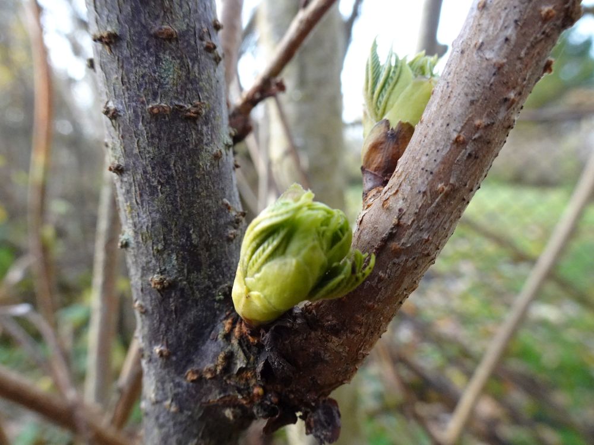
How much distance separates the camera from the tree branch near (104, 295) in millimetres? Answer in JSON. -> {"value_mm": 284}
How much distance separates the camera from the spot at pixel (264, 269) in millimetres? Answer in JSON. -> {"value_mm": 113}
How much distance separates the camera from the spot at pixel (494, 56) in millimetres? Answer in JSON. -> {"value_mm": 108}
How much distance separates the camera from the spot at pixel (167, 284) in millimetres? Answer in JSON. -> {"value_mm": 135}
How much distance separates the camera from the spot at pixel (154, 191) in millimetres? Answer in JSON. -> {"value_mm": 127}
Report the point-to-point distance between the tree branch near (104, 295) and the spot at pixel (167, 284). Measure in millimetres. Answer in JSON. -> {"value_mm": 168}
